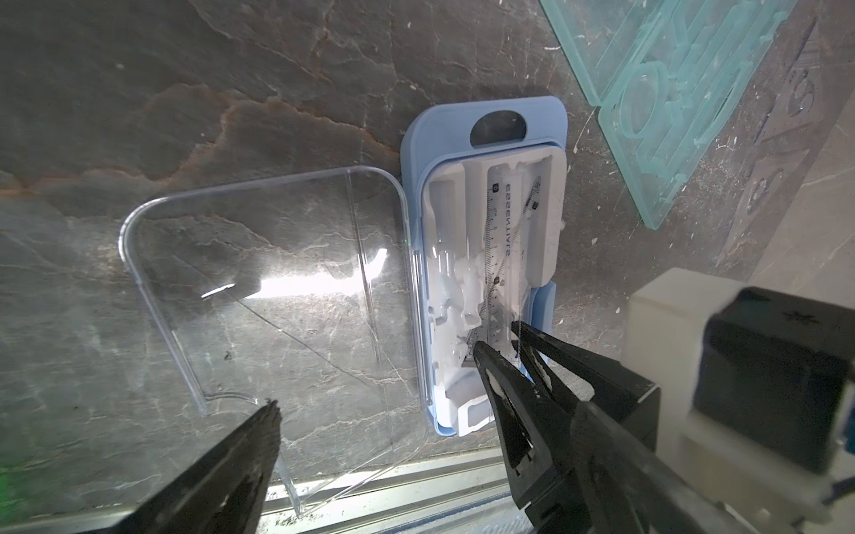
In this camera frame, the fingers aim at the lid at column 268, row 265 once they move up.
The gripper's remaining advance to be level with the lid at column 268, row 265 is five centimetres.
